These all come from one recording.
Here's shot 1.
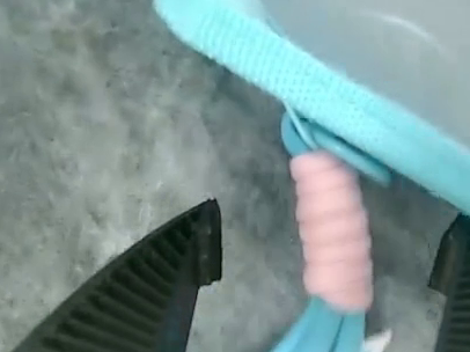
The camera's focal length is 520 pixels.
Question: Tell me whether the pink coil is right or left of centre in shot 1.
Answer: Right

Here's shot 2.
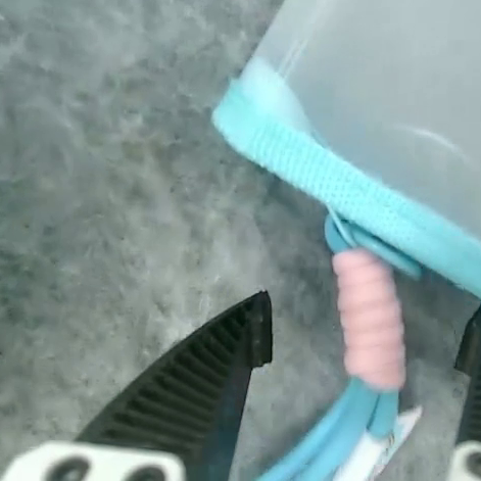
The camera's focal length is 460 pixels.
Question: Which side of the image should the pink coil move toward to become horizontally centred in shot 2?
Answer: Left

